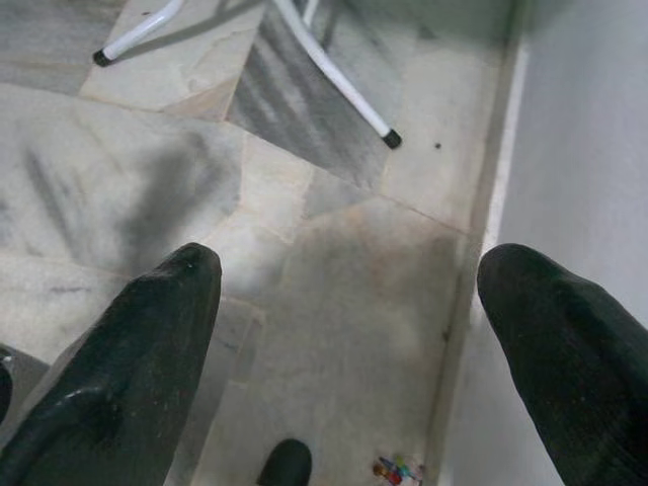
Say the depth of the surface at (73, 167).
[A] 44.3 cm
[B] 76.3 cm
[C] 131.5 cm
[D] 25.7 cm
B
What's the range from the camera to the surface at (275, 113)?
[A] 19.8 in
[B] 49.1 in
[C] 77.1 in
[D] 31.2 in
D
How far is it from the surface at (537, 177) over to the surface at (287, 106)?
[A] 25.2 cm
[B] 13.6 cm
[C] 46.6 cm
C
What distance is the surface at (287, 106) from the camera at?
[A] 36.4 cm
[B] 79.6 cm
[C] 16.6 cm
B
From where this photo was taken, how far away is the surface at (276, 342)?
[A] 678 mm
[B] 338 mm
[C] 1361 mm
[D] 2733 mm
A
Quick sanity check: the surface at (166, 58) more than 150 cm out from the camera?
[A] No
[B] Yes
A
